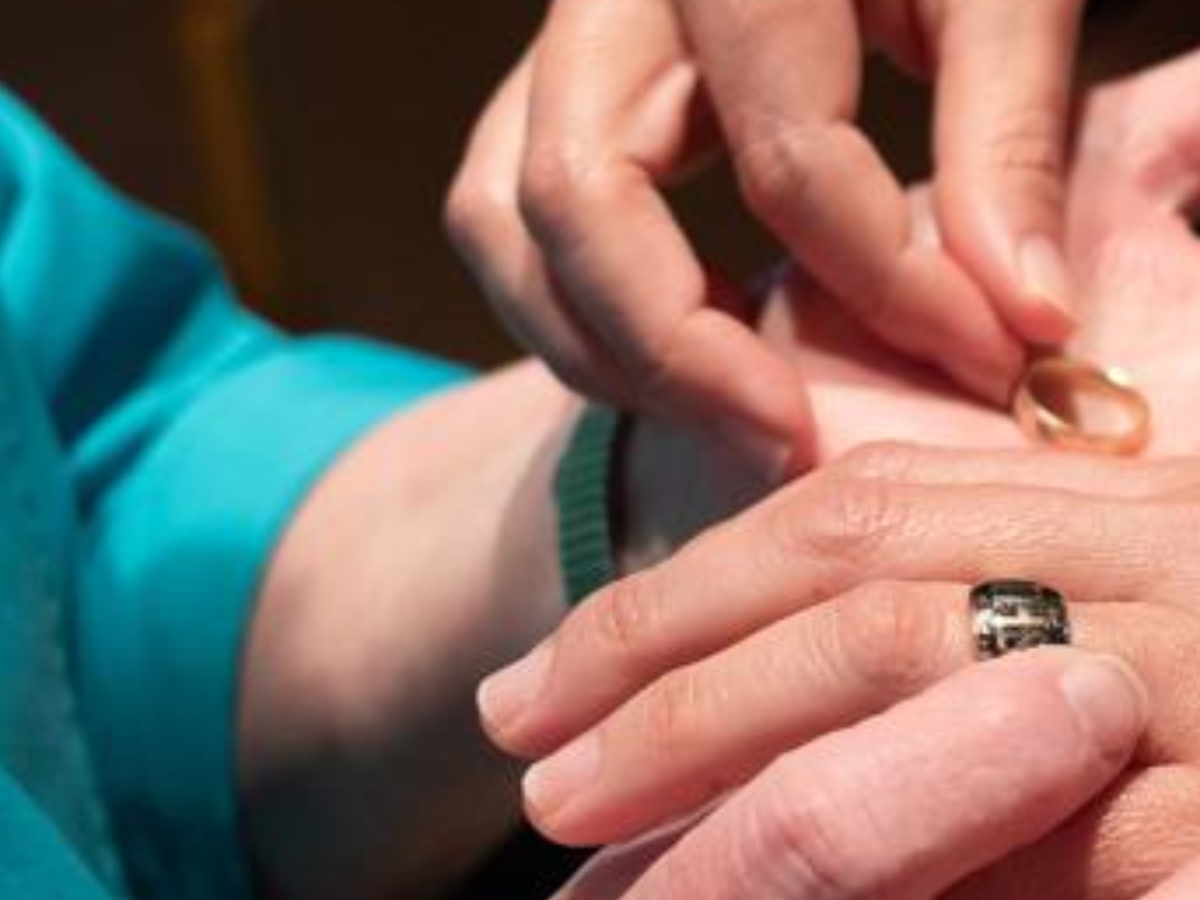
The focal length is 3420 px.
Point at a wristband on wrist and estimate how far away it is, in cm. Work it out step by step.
Pixel: (589, 502)
Endpoints: (575, 604), (596, 407)
Size in pixels = √((596 − 575)² + (604 − 407)²) = 198 px
Actual size ≈ 3.0 cm
Depth = focal length × actual size ÷ size in pixels = 3420 × 3.0 ÷ 198 = 51.8 cm
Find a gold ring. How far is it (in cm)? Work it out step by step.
Pixel: (1079, 407)
Endpoints: (1012, 390), (1149, 428)
Size in pixels = √((1149 − 1012)² + (428 − 390)²) = 142 px
Actual size ≈ 2.1 cm
Depth = focal length × actual size ÷ size in pixels = 3420 × 2.1 ÷ 142 = 50.6 cm
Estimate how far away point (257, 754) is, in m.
0.54
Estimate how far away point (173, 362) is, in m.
0.56
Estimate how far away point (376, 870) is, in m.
0.55
